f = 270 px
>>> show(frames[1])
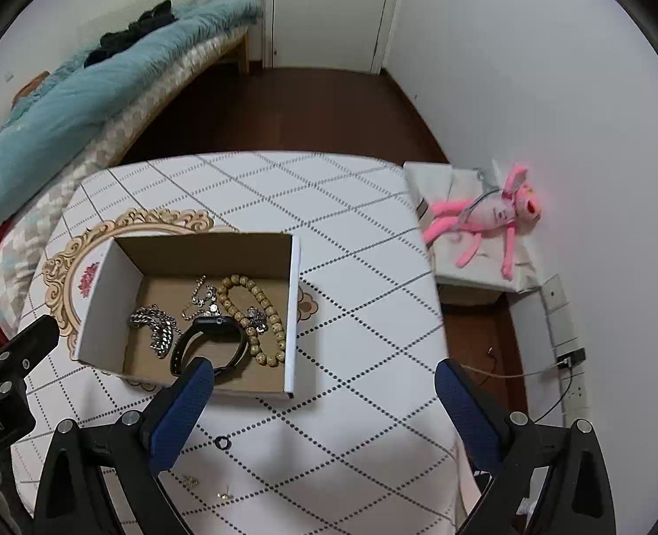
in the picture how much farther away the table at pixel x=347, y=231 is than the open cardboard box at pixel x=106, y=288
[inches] ~5.1 inches
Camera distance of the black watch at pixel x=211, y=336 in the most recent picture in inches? ~9.0 inches
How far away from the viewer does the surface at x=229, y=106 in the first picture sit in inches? ~50.9 inches
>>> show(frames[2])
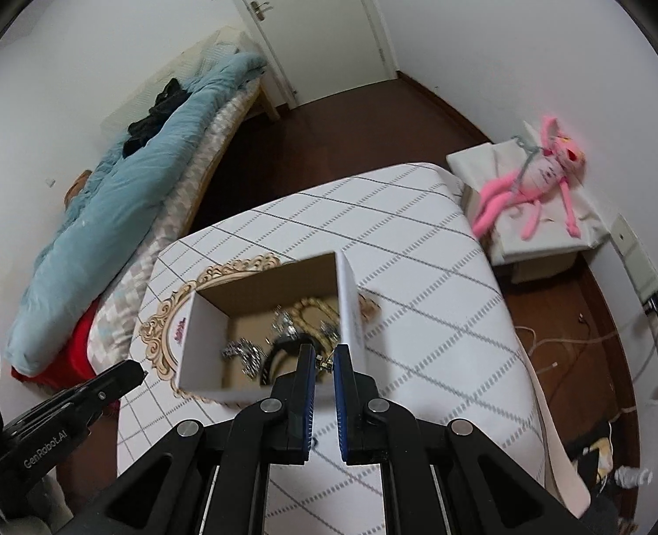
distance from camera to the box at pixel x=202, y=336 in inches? ~11.0 inches
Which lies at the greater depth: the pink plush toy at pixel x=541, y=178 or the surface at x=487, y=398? the pink plush toy at pixel x=541, y=178
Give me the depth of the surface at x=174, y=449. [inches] ~1.9 inches
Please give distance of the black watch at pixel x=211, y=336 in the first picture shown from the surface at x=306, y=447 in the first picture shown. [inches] ~5.2 inches
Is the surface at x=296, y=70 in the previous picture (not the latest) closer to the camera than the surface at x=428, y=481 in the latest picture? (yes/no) no
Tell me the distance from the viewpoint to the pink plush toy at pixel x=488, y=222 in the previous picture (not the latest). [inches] ~25.6 inches
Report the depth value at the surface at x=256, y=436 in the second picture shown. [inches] ~2.3 inches
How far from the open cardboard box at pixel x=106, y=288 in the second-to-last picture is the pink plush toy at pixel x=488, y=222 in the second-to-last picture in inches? ~31.8 inches
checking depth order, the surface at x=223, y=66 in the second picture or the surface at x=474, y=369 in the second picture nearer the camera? the surface at x=474, y=369 in the second picture
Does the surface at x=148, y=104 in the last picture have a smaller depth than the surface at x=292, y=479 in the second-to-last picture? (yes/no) no
